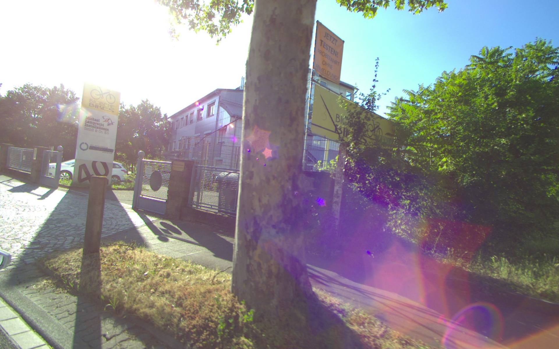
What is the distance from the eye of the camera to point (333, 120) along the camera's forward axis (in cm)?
590

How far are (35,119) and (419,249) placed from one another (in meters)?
53.0

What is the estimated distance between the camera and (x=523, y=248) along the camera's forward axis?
9067 millimetres

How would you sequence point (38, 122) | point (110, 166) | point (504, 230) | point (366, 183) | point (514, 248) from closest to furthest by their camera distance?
point (366, 183) → point (504, 230) → point (514, 248) → point (110, 166) → point (38, 122)

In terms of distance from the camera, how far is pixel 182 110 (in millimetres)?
44305

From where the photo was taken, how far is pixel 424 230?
26.6 ft

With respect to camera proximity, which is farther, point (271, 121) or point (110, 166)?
point (110, 166)

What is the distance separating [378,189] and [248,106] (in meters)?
3.85

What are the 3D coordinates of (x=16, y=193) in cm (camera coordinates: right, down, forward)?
(-866, 34, 942)

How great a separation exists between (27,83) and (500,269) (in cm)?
5661

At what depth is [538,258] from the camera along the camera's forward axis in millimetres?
7946

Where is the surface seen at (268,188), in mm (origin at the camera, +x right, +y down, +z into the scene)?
(-100, 46, 2389)

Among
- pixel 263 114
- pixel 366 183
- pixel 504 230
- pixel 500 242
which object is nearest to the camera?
pixel 263 114

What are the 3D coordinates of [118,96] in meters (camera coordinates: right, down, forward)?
(-8.76, -4.45, 15.52)

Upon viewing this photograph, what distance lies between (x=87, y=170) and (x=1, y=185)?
12.5 feet

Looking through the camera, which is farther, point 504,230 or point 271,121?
point 504,230

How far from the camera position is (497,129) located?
8237 mm

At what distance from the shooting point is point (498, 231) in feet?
27.7

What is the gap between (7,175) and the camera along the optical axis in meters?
14.7

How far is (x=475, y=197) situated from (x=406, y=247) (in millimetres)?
3118

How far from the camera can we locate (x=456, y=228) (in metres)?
9.28

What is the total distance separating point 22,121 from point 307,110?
53847 mm

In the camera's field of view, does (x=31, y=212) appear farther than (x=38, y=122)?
No
